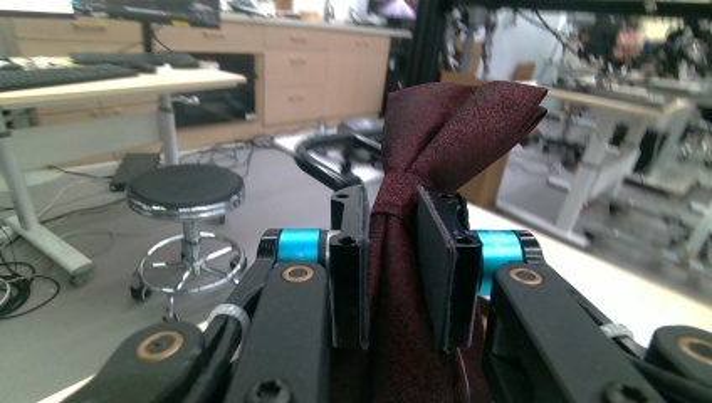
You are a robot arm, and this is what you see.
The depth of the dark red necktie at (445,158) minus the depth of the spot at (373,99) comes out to -3.34 metres.
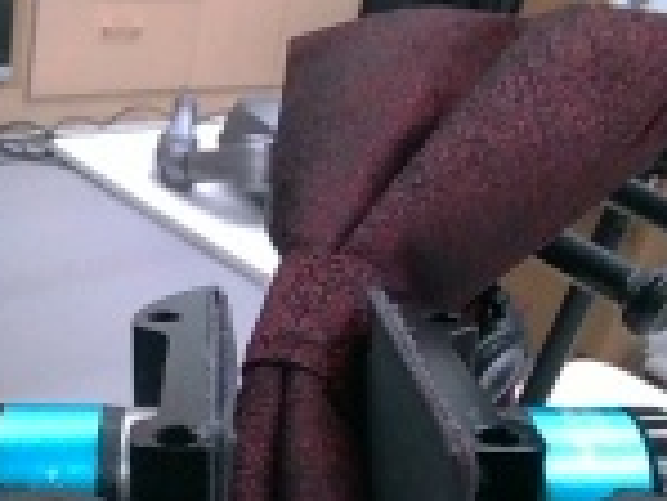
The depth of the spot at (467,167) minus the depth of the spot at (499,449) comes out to 0.05 metres.
